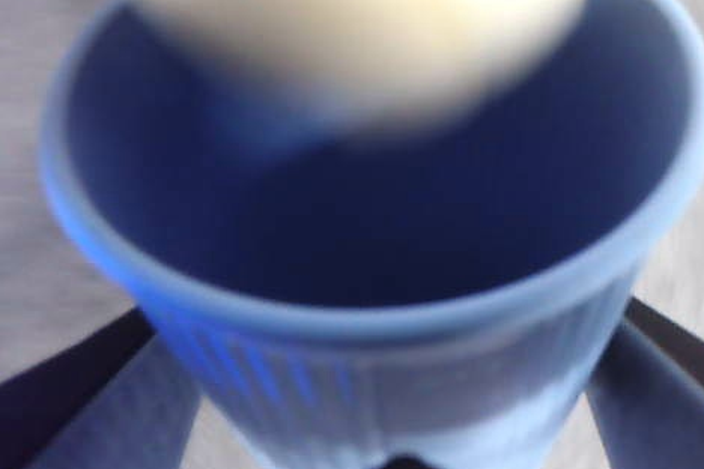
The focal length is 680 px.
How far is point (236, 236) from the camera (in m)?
0.121
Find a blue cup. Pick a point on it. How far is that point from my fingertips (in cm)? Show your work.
Where the fingertips would meet: at (394, 283), depth ≈ 13.4 cm
Blue cup: at (415, 296), depth ≈ 15.2 cm
Ahead = object depth - fingertip depth = 15.2 - 13.4 = 1.8 cm
Right of the fingertips ≈ 0.5 cm
Down from the fingertips ≈ 0.7 cm
Total distance = √(ahead² + right² + down²) = √(1.8² + 0.5² + 0.7²) = 2.0 cm
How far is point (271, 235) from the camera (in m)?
0.129
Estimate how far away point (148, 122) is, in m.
0.095
